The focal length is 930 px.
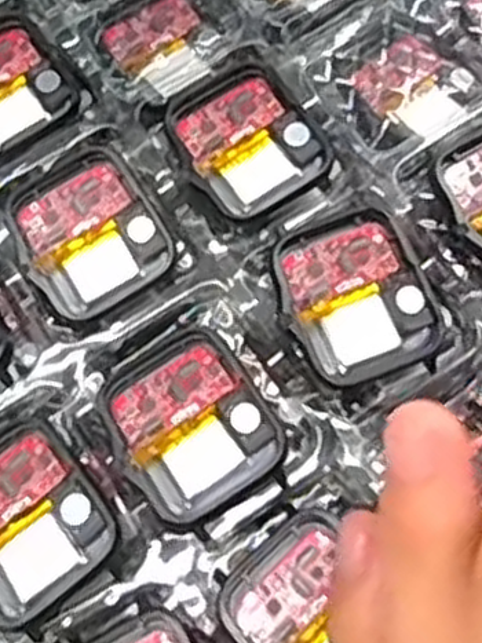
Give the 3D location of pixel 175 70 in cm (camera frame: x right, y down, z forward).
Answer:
(-2.0, -7.7, 28.1)

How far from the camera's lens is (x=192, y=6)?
0.286m

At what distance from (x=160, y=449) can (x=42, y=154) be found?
92 millimetres

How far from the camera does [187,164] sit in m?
0.259

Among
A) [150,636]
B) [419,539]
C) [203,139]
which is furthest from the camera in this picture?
[203,139]

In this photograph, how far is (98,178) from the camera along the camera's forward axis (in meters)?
0.258

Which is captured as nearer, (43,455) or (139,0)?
(43,455)

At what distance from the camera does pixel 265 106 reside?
264 millimetres

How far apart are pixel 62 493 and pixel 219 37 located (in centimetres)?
14.1

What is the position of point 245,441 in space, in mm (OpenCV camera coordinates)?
(1, 29, 237)

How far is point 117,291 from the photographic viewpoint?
0.833 feet

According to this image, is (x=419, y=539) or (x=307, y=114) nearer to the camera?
(x=419, y=539)

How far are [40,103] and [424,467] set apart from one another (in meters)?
0.169

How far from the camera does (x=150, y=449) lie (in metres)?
0.239

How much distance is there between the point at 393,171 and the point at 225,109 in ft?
0.168

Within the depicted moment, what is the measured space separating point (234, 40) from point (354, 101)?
41 mm

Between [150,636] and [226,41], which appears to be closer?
[150,636]

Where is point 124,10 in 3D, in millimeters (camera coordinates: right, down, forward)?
(-37, -99, 286)

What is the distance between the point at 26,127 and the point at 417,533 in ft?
0.562

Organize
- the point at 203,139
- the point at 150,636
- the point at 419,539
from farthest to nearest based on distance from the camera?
the point at 203,139, the point at 150,636, the point at 419,539

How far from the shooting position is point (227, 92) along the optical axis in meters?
0.266

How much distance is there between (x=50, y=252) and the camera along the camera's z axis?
0.256 m

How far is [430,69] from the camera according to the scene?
0.276 metres
